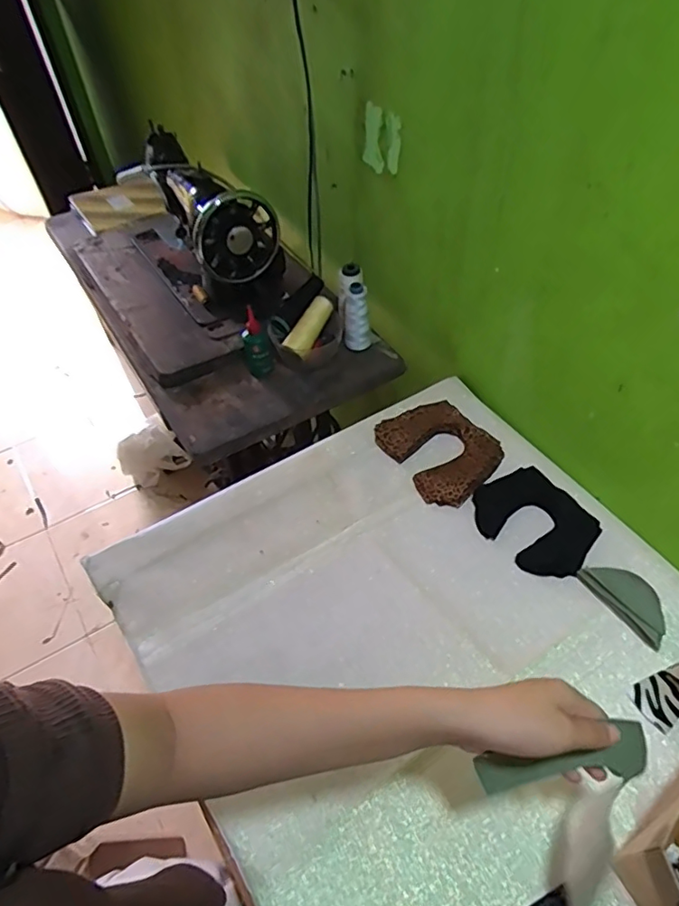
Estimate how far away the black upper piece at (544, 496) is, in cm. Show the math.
Edge pixels: (484, 484), (581, 568)
Real size: about 17.0 cm
Size in the image = sqrt((581 - 484)^2 + (568 - 484)^2) = 128 px
Focal length: about 550 px
Distance from the camera = focal length * real size / size in the image = 550 * 17.0 / 128 = 73.0 cm
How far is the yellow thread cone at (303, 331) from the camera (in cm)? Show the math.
Edge pixels: (330, 300), (291, 353)
Real size: about 10.8 cm
Size in the image = sqrt((330 - 291)^2 + (353 - 300)^2) = 66 px
Distance from the camera = focal length * real size / size in the image = 550 * 10.8 / 66 = 90.0 cm
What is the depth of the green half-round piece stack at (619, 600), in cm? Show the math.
Edge pixels: (580, 569), (661, 644)
Real size: about 13.1 cm
Size in the image = sqrt((661 - 580)^2 + (644 - 569)^2) = 110 px
Distance from the camera = focal length * real size / size in the image = 550 * 13.1 / 110 = 65.5 cm
